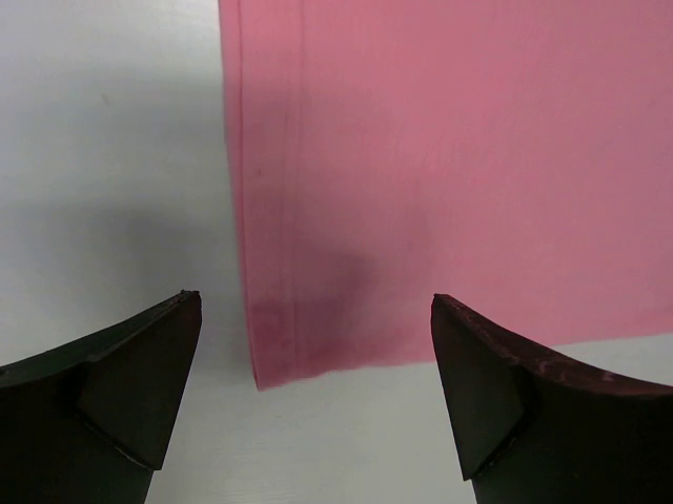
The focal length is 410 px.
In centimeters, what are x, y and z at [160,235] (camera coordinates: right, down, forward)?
(-7.1, -0.9, 17.5)

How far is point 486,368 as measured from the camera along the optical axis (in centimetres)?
9.6

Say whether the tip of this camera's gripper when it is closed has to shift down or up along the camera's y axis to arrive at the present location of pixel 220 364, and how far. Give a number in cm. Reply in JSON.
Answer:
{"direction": "down", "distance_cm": 3.8}

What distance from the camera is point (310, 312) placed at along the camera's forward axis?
20.5 centimetres

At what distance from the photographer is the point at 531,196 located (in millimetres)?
200

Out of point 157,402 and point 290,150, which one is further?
point 290,150

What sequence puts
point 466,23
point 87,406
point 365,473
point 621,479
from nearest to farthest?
point 621,479
point 87,406
point 466,23
point 365,473

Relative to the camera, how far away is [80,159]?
0.157 metres

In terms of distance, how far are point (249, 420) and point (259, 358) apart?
43 mm

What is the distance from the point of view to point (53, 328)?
0.603 feet

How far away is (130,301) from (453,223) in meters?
0.154

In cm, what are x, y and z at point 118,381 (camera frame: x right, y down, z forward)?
(-4.8, 2.9, 9.4)

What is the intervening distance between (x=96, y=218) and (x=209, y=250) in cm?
4.7

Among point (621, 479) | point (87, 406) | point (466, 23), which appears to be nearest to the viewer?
point (621, 479)

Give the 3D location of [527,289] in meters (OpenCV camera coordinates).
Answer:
(0.109, 0.018, 0.224)

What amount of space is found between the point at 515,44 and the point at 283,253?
0.132 m

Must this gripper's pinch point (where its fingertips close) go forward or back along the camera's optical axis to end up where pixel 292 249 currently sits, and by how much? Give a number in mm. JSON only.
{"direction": "forward", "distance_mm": 39}

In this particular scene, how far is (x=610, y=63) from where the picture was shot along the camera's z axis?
0.179m

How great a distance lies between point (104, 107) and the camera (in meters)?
0.151

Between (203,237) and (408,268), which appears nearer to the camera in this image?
(203,237)

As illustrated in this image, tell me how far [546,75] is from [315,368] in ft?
0.579

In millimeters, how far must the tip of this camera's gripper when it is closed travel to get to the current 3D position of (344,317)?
64

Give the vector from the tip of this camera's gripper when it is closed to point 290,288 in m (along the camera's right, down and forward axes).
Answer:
(-0.013, -0.001, 0.048)

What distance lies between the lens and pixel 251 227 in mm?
181

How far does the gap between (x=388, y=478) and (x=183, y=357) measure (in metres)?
0.200

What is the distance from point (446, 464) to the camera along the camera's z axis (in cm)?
27.8

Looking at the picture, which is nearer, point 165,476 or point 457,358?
point 457,358
